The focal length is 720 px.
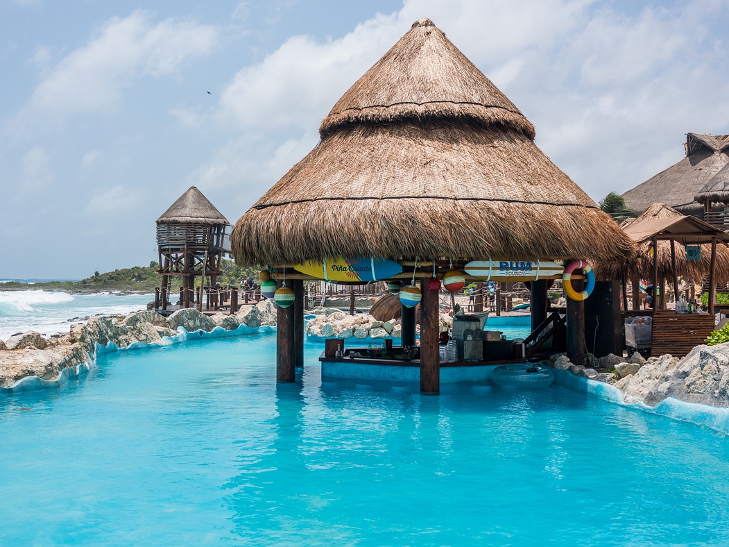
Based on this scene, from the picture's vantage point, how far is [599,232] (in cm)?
1151

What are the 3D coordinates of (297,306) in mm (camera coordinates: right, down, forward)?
(-1341, 662, 14417)

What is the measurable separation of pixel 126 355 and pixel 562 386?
36.4 ft

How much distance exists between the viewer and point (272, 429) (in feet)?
30.8

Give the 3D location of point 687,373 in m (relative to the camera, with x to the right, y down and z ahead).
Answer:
(4.41, 1.36, 9.94)

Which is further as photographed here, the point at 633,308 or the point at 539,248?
the point at 633,308

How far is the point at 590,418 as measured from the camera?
10046mm

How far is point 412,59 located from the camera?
12962 millimetres

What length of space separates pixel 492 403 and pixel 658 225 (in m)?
4.82

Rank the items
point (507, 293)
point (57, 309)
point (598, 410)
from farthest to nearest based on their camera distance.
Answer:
point (57, 309) > point (507, 293) > point (598, 410)

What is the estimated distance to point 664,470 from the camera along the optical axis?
7530mm

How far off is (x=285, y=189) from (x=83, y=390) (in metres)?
5.04

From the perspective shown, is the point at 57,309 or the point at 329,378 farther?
the point at 57,309

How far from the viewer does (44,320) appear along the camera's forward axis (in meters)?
38.8

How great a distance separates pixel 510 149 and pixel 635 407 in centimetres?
460

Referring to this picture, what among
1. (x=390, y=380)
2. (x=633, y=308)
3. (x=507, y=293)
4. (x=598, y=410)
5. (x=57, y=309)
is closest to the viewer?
(x=598, y=410)

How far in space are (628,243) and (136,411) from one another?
27.4 ft

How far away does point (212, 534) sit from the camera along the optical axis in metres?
5.81

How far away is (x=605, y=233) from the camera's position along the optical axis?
1171cm

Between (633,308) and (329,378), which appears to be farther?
(633,308)

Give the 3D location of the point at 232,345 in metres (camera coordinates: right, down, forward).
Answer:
(-3.91, 2.13, 21.19)

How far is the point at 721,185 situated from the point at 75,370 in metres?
28.2

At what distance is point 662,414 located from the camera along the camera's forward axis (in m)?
10.0
